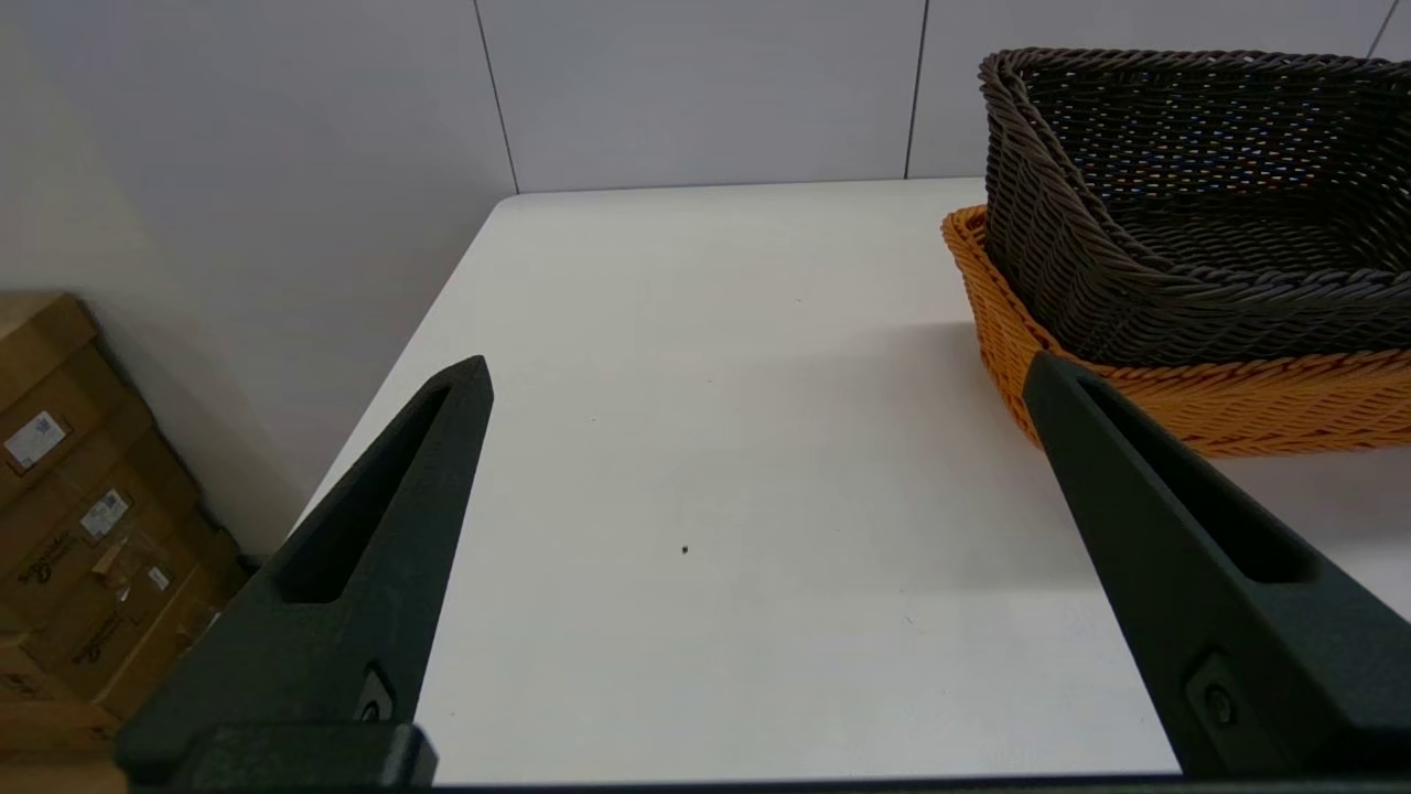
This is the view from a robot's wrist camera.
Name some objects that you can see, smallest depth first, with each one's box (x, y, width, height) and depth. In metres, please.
- orange wicker basket: [943, 206, 468, 251], 0.342 m
- dark brown wicker basket: [980, 49, 431, 317], 0.502 m
- brown cardboard box: [0, 393, 151, 239], 0.812 m
- brown cardboard box: [0, 292, 95, 116], 0.813 m
- brown cardboard box: [0, 345, 125, 162], 0.833 m
- brown cardboard box: [0, 522, 201, 182], 0.909 m
- brown cardboard box: [0, 701, 120, 49], 0.920 m
- brown cardboard box: [0, 431, 197, 201], 0.975 m
- brown cardboard box: [95, 568, 130, 152], 1.052 m
- brown cardboard box: [193, 515, 55, 85], 1.109 m

